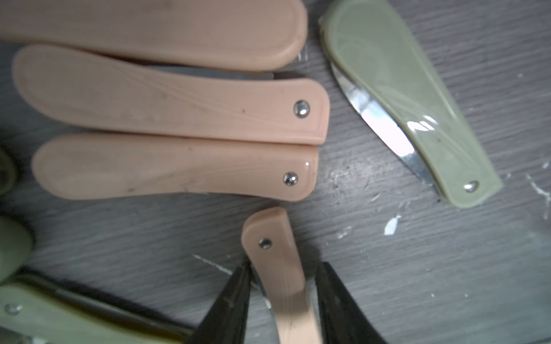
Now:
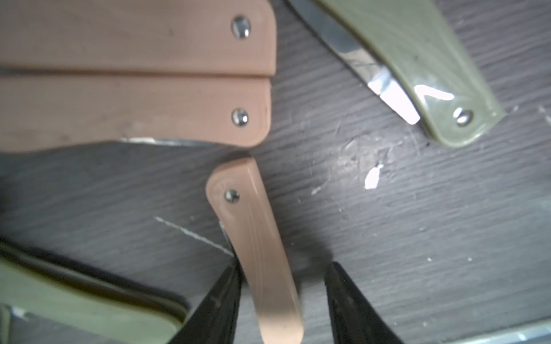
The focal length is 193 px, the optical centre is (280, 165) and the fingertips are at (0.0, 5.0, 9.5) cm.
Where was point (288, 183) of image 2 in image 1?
[319, 228]
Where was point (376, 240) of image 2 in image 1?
[390, 278]
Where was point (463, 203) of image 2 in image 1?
[464, 248]
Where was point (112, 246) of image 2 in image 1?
[148, 280]
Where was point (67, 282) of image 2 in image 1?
[96, 314]
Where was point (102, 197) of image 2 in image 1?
[146, 236]
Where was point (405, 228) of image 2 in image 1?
[415, 268]
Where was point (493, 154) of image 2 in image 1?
[490, 210]
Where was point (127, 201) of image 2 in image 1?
[169, 240]
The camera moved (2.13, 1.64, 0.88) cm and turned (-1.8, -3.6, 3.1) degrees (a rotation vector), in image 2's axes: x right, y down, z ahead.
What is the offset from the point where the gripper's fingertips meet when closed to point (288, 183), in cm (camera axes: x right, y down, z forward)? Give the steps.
Match in image 1: (319, 228)
Lens distortion: small
Corrected for the turn = (319, 228) rotated by (1.8, 3.6, -3.1) degrees = (335, 220)
Disparity in x = 335 - 288 = 47 px
Pixels from centre = 335 - 280 = 55 px
Depth = (focal length * move right - pixels from centre * move ahead) / disparity = (193 * 2.13 - 55 * 0.88) / 47 = (411.09 - 48.4) / 47 = 362.69 / 47 = 7.7 cm
Right of the camera = (x - centre x) * depth / focal length = (288 - 280) * 7.7 / 193 = 0.3 cm
Down from the camera = (y - centre y) * depth / focal length = (183 - 165) * 7.7 / 193 = 0.7 cm
Offset = (right, down, depth) - fingertips = (0.3, 0.7, 7.7) - (0.0, 5.0, 9.5) = (0.3, -4.3, -1.8) cm
Between the fingers? no
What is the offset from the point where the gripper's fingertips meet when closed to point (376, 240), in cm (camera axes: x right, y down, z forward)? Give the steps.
Match in image 1: (390, 278)
Lens distortion: small
Corrected for the turn = (390, 278) rotated by (1.8, 3.6, -3.1) degrees = (411, 268)
Disparity in x = 411 - 376 = 35 px
Pixels from centre = 411 - 280 = 131 px
Depth = (focal length * move right - pixels from centre * move ahead) / disparity = (193 * 2.13 - 131 * 0.88) / 35 = (411.09 - 115.28) / 35 = 295.81 / 35 = 8.5 cm
Right of the camera ≈ 4.2 cm
Down from the camera ≈ 3.1 cm
Offset = (right, down, depth) - fingertips = (4.2, 3.1, 8.5) - (0.0, 5.0, 9.5) = (4.2, -1.9, -1.0) cm
Between the fingers? no
